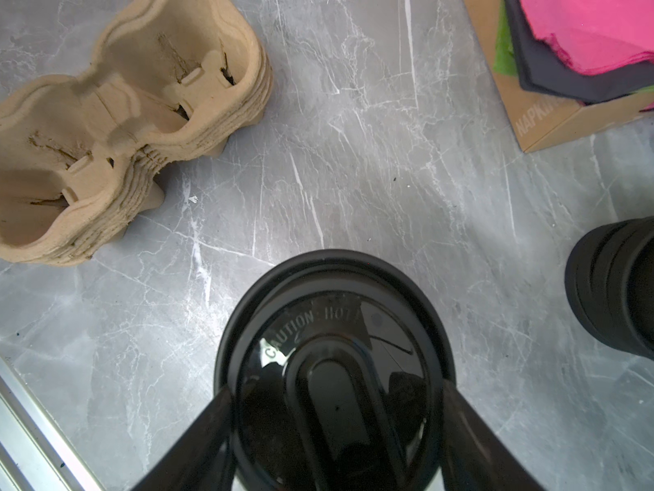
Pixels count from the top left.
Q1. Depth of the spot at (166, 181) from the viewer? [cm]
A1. Roughly 24.7 cm from the viewpoint.

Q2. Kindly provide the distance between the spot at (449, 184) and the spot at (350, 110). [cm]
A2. roughly 10.3 cm

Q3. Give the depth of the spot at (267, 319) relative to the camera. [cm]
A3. I'd say 9.3 cm.

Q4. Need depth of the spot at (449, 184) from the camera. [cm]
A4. It's about 21.9 cm away.

